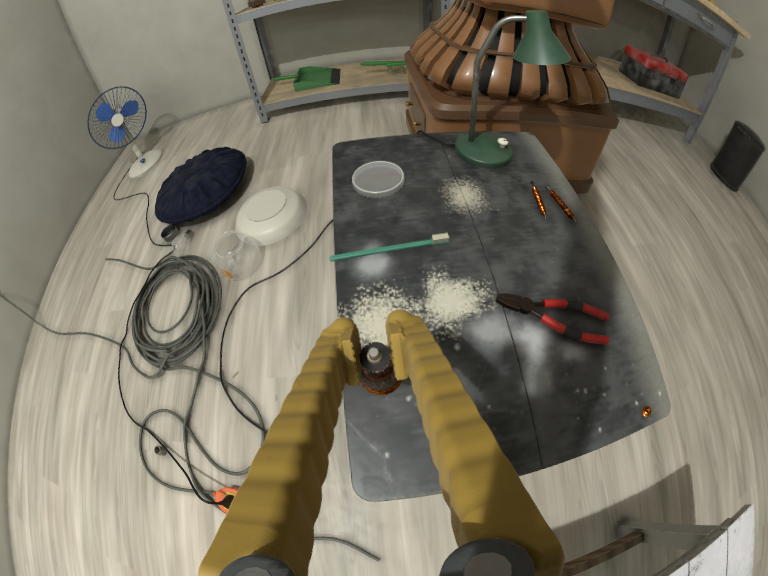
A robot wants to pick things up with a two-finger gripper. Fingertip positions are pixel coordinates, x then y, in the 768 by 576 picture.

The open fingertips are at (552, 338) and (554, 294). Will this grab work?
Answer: Yes

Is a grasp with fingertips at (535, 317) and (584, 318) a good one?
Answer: No

